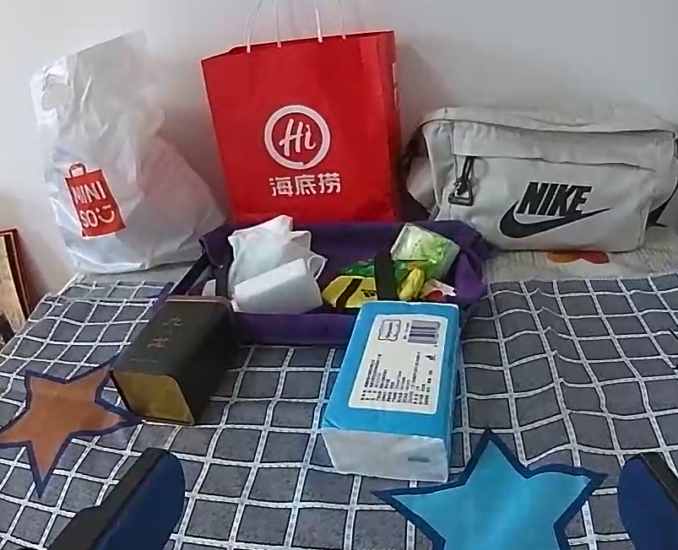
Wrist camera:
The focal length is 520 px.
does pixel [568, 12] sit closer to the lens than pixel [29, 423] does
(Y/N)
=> N
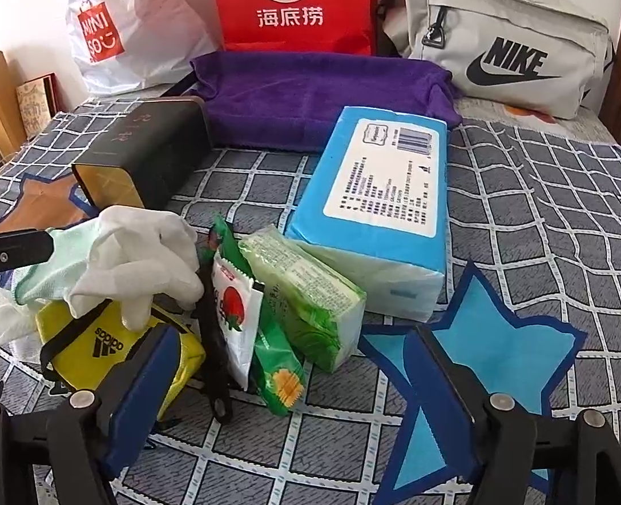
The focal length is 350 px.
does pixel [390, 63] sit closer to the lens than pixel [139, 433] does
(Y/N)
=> N
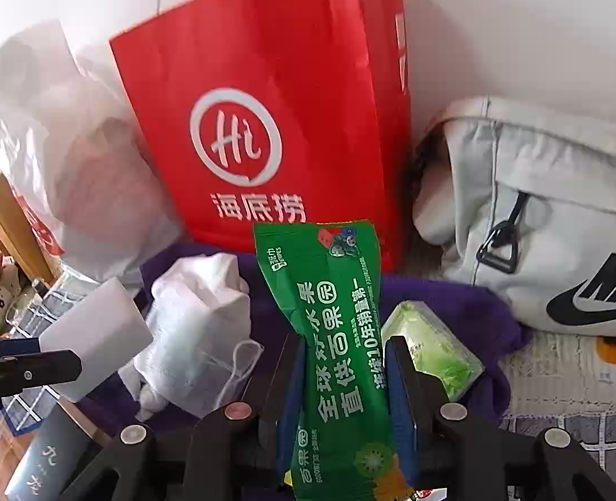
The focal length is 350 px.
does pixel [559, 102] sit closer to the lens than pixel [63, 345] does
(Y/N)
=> N
